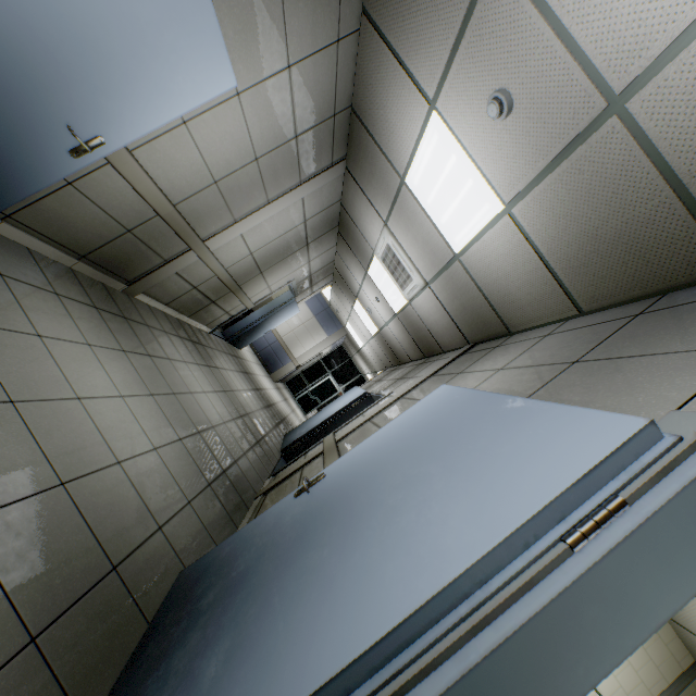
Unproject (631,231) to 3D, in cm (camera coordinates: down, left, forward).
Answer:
(-66, -160, 197)

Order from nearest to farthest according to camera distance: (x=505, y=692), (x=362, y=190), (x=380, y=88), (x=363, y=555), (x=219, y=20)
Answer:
(x=505, y=692) < (x=363, y=555) < (x=219, y=20) < (x=380, y=88) < (x=362, y=190)

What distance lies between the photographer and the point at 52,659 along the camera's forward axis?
1.27m

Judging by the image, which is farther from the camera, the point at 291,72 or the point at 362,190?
the point at 362,190

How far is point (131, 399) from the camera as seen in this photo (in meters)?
2.88

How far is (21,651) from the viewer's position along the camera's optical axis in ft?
3.94

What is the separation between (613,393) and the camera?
4.56 ft

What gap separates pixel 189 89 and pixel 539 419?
2.83 metres

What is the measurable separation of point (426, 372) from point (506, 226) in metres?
2.53

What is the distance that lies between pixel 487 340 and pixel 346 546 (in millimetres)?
3437

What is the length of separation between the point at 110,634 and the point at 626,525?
2.02 m

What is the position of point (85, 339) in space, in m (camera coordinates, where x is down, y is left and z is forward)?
(-0.07, 2.12, 2.80)

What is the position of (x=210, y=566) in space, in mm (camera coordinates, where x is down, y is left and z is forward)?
(1194, 753, 1905)

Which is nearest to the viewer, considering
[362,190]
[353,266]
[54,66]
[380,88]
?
[54,66]

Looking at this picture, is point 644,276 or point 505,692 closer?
point 505,692

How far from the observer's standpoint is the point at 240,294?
6.54 meters

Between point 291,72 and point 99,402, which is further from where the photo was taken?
point 291,72

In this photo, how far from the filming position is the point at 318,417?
7.52 metres

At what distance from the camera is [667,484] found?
85 centimetres

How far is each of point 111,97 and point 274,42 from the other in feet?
4.21

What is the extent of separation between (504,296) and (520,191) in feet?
3.59

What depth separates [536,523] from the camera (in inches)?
35.1

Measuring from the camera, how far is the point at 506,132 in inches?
90.4
